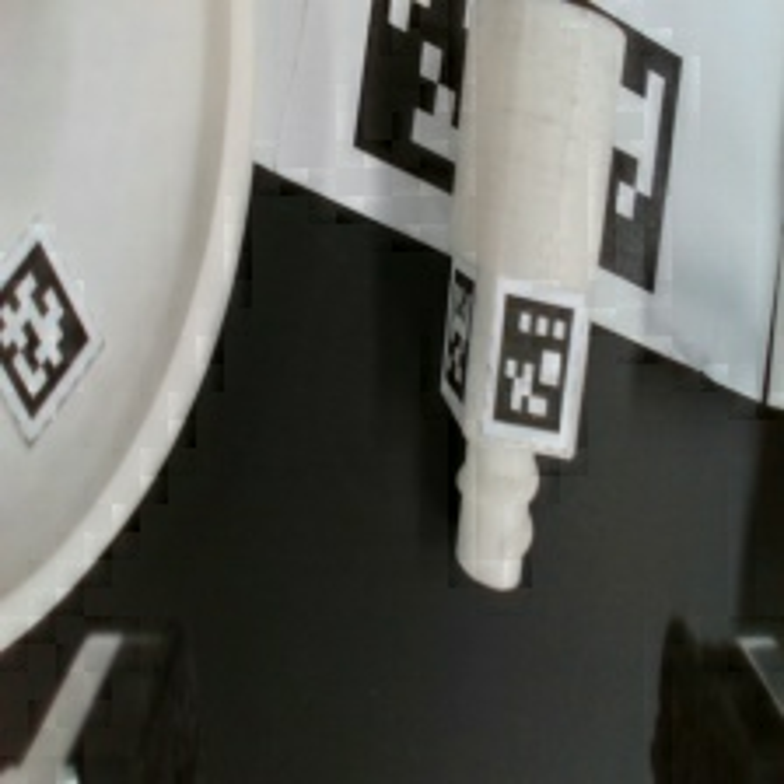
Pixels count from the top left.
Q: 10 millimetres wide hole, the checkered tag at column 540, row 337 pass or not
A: no
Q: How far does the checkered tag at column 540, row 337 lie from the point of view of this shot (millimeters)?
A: ~150 millimetres
